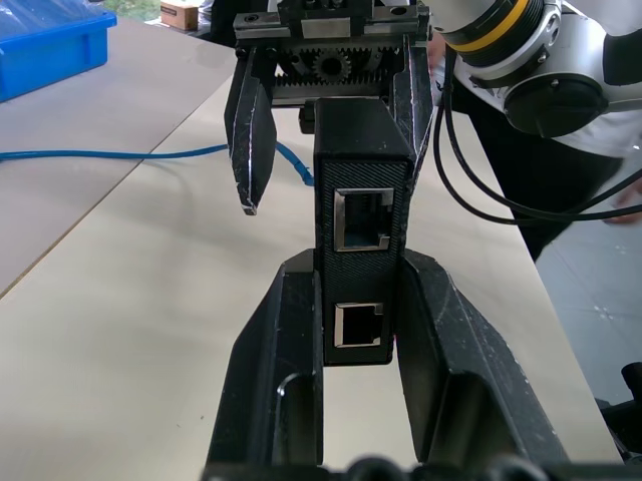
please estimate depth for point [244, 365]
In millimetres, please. 64 mm
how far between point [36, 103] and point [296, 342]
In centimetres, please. 47.2 cm
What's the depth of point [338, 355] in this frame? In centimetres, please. 9.3 cm
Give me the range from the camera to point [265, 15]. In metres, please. 0.155 m
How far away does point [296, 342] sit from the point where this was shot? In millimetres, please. 64 mm
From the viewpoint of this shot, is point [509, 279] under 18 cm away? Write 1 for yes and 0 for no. 0
